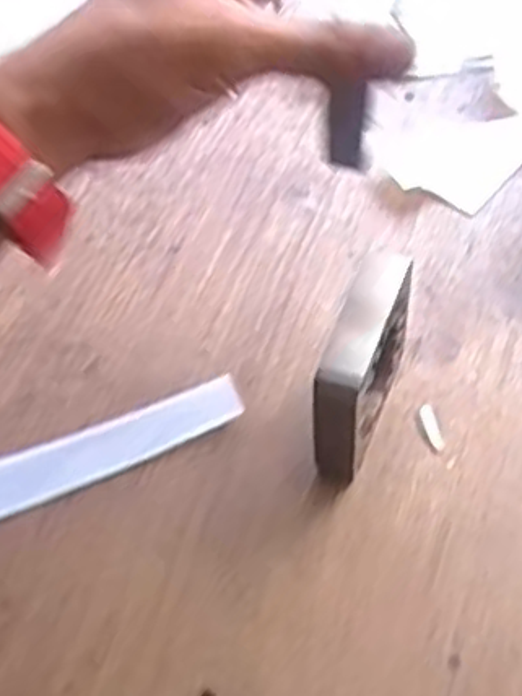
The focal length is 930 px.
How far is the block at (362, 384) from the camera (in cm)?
39.6
